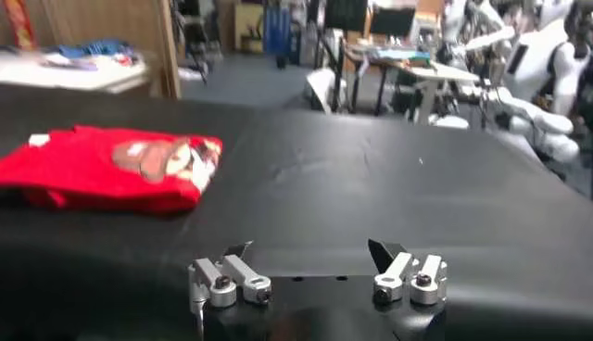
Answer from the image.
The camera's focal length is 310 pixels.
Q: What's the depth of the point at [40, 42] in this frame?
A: 1.49 m
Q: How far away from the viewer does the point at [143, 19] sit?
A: 1.48 m
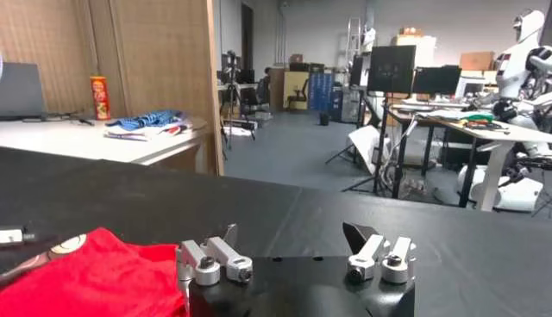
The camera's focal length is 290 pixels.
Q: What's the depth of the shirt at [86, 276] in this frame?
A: 0.30 m
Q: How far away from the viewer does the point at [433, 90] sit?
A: 3.46 m
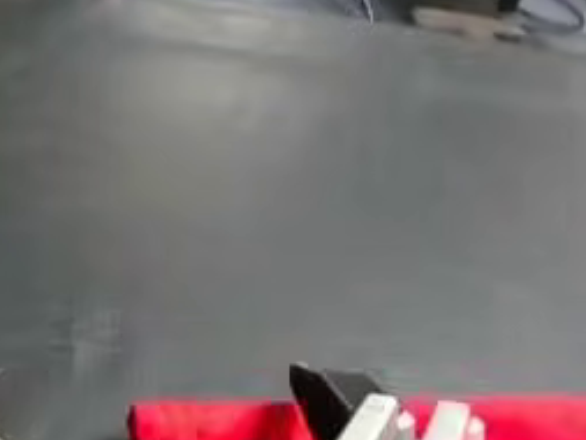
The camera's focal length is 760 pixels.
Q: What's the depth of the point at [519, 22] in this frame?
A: 2.38 m
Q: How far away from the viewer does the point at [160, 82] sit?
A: 0.33 m
